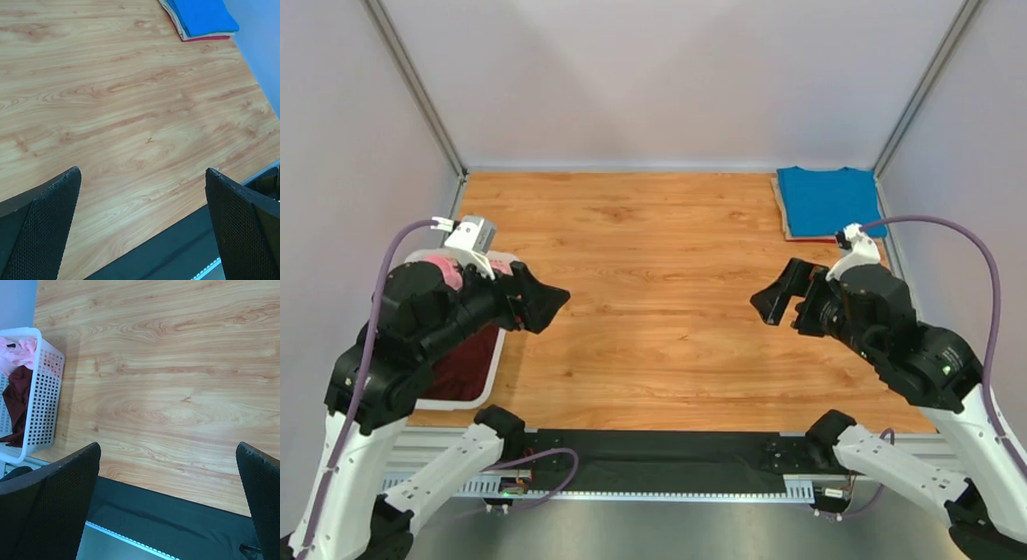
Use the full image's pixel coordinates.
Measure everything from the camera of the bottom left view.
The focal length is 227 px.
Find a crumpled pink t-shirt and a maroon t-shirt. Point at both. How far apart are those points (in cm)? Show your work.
Crumpled pink t-shirt: at (15, 350), depth ~ 62.2 cm
Maroon t-shirt: at (18, 402), depth ~ 67.9 cm
Gap in the image plane ~ 14.5 cm
Depth gap = 67.9 - 62.2 = 5.7 cm
Total distance = sqrt(gap in the image plane**2 + depth gap**2) = sqrt(14.5**2 + 5.7**2) = 15.6 cm
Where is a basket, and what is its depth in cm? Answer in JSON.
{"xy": [44, 397], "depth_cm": 59.7}
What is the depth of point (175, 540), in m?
0.46
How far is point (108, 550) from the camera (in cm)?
53.8
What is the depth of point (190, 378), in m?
0.47
